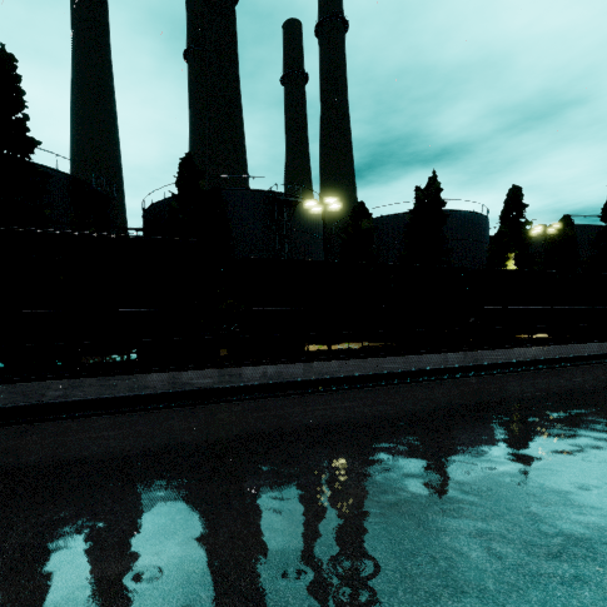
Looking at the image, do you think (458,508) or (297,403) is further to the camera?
(297,403)

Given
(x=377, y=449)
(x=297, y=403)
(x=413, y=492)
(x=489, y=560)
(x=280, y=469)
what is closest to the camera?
(x=489, y=560)

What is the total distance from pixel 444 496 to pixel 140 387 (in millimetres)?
7453

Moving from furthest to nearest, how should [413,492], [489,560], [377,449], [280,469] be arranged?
[377,449] > [280,469] > [413,492] > [489,560]

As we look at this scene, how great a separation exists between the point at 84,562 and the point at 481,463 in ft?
11.2

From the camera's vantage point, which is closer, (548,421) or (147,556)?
(147,556)

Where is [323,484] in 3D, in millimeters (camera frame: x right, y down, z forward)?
(165, 1579, 3328)

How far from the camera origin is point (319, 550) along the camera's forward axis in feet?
7.48

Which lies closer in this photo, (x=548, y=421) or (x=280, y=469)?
(x=280, y=469)

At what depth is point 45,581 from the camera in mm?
1958

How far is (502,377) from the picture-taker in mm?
10792

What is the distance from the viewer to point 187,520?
2682 mm

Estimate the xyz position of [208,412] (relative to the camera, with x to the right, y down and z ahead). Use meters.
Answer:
(-1.70, 1.97, 6.85)

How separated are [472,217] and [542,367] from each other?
1429 inches

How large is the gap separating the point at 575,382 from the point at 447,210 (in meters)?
37.5

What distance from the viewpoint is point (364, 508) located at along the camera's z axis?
112 inches

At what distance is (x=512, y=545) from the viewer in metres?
2.34

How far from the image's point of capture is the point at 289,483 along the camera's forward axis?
133 inches

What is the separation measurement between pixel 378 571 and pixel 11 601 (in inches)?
74.8

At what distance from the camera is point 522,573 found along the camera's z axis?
6.72 ft

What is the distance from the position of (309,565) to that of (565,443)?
3655 millimetres

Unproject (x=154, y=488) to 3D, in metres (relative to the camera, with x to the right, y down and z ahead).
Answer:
(-1.31, 1.64, 3.28)

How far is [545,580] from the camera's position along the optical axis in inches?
78.6
